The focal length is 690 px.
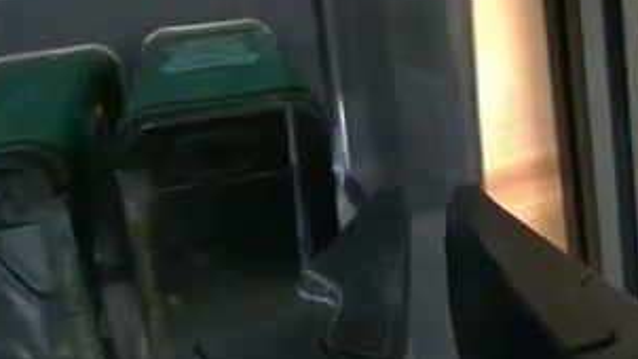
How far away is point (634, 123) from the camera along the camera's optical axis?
197 millimetres

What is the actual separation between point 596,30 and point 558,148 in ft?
0.127

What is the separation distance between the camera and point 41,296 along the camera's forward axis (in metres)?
0.108

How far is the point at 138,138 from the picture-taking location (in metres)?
0.103

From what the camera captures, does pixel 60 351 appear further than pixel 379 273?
Yes

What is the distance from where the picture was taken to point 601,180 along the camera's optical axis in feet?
0.661

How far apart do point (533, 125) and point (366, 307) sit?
0.493 feet

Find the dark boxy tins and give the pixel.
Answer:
(22, 227)

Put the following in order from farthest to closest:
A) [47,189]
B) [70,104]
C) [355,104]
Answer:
[355,104], [70,104], [47,189]

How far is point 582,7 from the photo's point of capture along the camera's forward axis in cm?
18.4

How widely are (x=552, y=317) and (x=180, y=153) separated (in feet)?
0.198

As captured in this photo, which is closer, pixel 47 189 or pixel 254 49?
pixel 47 189

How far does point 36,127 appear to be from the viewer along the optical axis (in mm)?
109

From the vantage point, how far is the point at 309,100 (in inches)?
4.28

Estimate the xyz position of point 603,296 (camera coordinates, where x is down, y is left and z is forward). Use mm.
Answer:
(12, -29, 69)

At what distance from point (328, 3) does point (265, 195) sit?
0.286ft

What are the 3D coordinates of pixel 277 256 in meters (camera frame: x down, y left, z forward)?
(0.012, 0.006, 0.111)

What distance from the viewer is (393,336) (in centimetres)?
6.7
